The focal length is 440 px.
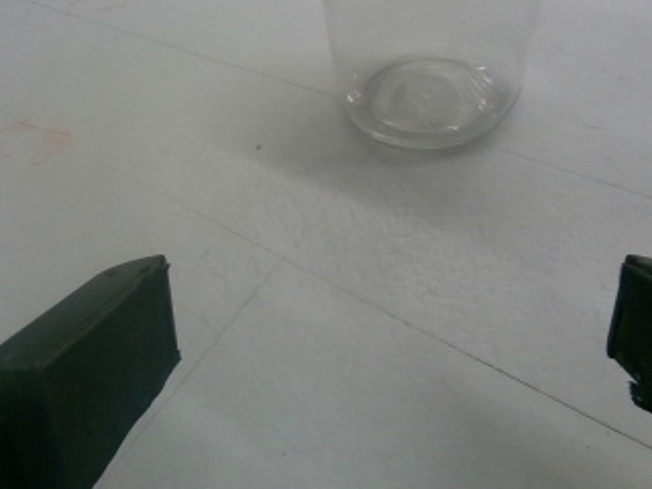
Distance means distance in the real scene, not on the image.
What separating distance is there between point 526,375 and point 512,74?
155 millimetres

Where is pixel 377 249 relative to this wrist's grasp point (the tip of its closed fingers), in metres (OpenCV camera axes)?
(0.006, -0.004, 0.061)

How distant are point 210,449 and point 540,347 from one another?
4.37 inches

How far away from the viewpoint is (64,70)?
284 mm

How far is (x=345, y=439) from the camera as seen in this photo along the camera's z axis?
136mm

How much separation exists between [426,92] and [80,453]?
208 mm

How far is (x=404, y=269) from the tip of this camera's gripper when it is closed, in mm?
56

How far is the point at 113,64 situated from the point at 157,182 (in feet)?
0.389

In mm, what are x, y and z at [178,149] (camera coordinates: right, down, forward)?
(-73, -47, 224)

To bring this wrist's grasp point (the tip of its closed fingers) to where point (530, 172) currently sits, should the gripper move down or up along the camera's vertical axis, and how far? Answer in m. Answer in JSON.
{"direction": "up", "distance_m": 0.037}

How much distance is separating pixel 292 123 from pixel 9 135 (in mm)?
160

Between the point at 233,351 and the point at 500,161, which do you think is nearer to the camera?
the point at 233,351

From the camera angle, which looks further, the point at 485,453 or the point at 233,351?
the point at 233,351

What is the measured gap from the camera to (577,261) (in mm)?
156

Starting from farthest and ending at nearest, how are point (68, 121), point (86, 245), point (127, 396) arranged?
1. point (68, 121)
2. point (86, 245)
3. point (127, 396)

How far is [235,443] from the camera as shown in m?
0.141

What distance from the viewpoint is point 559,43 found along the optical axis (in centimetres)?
22.9

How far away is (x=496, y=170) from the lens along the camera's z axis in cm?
18.6

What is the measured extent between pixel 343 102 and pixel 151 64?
12.9cm

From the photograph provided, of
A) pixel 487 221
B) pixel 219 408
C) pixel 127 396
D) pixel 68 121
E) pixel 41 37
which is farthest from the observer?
pixel 41 37

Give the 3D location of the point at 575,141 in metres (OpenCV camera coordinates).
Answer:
(0.110, -0.045, 0.188)

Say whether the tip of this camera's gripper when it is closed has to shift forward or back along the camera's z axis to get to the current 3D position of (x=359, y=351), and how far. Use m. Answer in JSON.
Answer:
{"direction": "forward", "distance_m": 0.039}

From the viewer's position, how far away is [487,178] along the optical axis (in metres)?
0.184

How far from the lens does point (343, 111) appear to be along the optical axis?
8.78 inches

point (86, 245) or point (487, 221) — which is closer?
point (487, 221)

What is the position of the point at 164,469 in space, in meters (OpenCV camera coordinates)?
(-0.050, 0.070, 0.140)

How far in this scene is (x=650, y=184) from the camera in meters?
0.169
